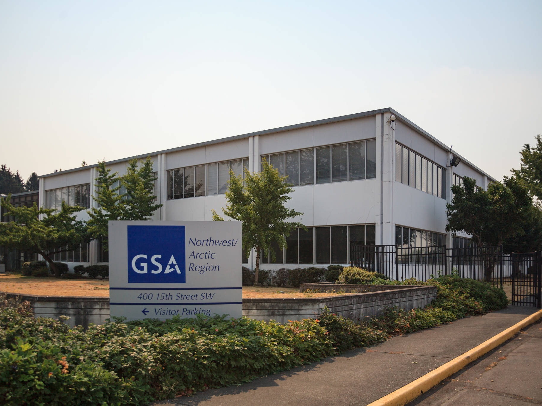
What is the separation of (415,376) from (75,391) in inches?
172

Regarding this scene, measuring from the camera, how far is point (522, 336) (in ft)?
35.6

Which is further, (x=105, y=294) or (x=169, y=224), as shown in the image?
(x=105, y=294)

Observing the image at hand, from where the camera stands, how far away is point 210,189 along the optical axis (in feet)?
92.5

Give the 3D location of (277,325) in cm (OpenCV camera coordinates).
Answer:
(10, 199, 781)

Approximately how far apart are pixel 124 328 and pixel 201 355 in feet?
4.25

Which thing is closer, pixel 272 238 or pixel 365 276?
pixel 365 276

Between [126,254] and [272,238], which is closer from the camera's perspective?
[126,254]

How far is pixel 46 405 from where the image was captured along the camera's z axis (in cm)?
467

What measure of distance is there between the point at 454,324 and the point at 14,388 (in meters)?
10.2

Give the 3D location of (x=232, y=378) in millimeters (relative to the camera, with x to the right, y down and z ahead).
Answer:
(-497, 2270, 6231)

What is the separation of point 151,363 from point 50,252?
3329 cm

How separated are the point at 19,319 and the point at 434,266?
861 inches

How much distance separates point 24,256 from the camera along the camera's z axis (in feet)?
140

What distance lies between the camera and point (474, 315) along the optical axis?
13.8 m

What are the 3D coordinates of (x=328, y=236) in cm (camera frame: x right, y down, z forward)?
(279, 164, 2329)

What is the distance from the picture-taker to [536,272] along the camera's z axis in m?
15.8

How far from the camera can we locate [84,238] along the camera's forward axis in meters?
32.9

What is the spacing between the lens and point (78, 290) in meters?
18.2

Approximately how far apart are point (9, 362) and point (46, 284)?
72.1 ft

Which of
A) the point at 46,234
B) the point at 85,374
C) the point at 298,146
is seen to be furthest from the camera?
the point at 46,234

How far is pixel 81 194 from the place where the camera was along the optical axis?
37.0 meters

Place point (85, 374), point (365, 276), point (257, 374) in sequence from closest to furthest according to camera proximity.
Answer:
1. point (85, 374)
2. point (257, 374)
3. point (365, 276)
